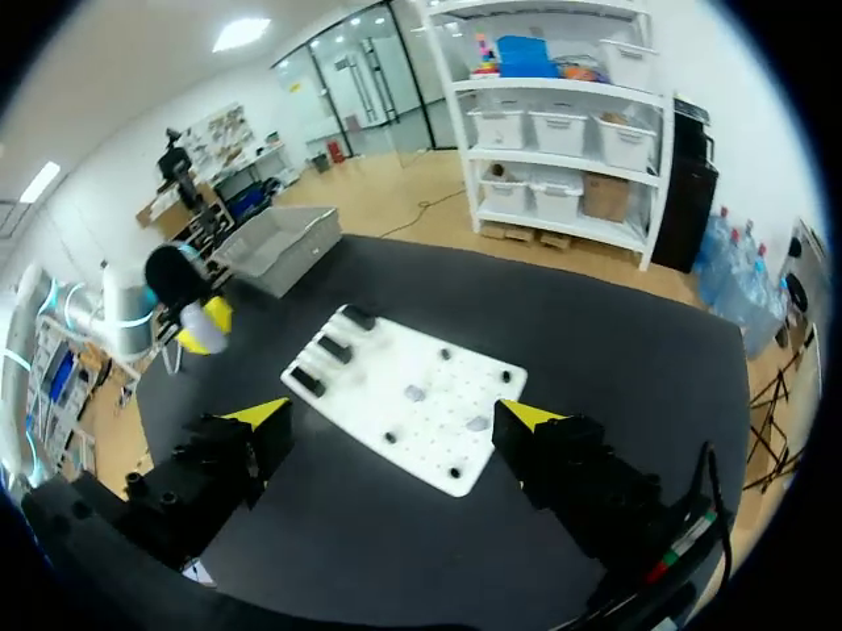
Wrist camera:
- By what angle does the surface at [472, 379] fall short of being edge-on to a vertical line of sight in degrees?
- roughly 90 degrees
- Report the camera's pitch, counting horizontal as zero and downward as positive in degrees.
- roughly 48 degrees
